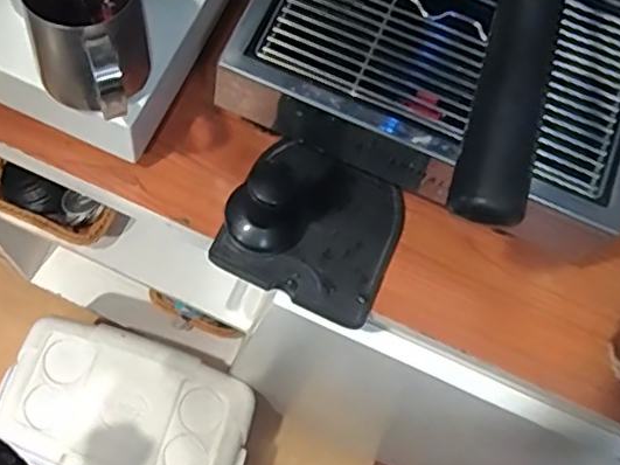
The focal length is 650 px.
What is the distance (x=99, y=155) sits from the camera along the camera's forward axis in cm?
50.1

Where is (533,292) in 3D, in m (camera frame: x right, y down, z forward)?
(0.166, 0.045, 0.537)

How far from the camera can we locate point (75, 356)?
1019mm

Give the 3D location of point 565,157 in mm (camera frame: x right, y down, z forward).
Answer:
(165, -50, 462)

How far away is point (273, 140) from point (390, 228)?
0.388 feet

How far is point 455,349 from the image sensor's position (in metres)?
0.516

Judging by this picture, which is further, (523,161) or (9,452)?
(9,452)

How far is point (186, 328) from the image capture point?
3.961ft

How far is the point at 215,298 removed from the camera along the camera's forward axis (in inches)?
35.94

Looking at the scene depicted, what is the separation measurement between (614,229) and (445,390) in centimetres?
97.9

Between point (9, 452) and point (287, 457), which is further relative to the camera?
point (287, 457)

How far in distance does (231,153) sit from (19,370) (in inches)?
26.62

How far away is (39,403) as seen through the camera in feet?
3.226

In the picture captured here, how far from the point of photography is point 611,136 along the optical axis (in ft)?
1.519

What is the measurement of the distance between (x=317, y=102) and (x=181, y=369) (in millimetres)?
724

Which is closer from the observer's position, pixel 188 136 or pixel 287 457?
pixel 188 136

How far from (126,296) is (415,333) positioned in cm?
86.3

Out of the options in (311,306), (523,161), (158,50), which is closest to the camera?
(523,161)

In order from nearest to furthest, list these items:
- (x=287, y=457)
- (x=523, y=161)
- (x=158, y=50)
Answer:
(x=523, y=161) < (x=158, y=50) < (x=287, y=457)

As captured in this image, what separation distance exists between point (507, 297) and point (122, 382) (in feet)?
2.286

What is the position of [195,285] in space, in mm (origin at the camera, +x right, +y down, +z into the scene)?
(-165, 76, 920)

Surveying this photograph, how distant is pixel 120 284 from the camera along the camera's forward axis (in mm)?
1252

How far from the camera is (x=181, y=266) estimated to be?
0.925 meters
